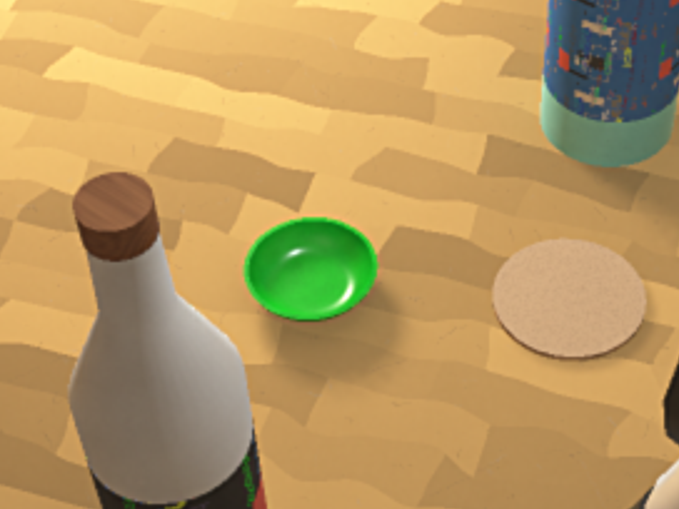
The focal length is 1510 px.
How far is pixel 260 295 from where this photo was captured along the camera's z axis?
902 millimetres

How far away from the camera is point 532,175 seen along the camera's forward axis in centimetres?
97.2

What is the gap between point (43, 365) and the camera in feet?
2.922

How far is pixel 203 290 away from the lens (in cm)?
92.2

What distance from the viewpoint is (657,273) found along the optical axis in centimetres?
91.4

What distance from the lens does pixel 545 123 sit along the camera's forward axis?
0.989 m

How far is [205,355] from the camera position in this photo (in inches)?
24.43

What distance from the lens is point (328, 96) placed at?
103.0 centimetres

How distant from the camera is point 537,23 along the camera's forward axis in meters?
1.069
